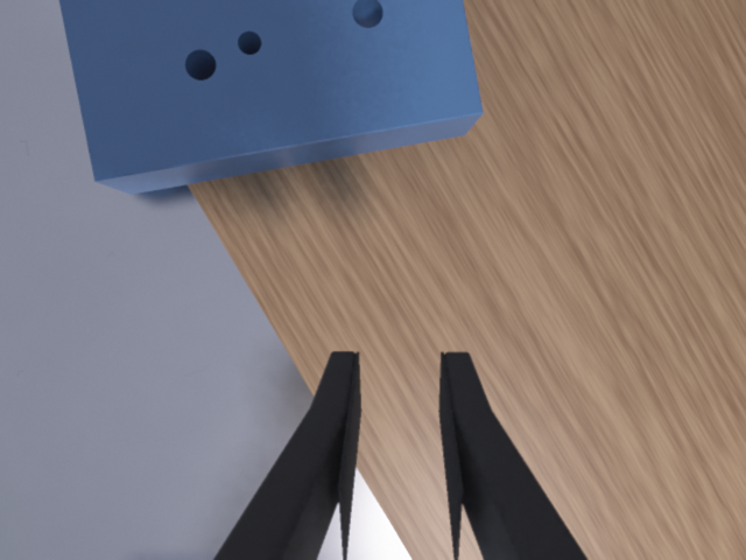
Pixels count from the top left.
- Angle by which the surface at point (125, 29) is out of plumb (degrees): 90
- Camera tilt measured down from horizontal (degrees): 87
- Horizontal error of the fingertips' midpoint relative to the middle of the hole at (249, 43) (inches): 4
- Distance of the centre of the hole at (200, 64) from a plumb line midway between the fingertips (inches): 4
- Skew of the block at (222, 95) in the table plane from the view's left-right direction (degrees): 11
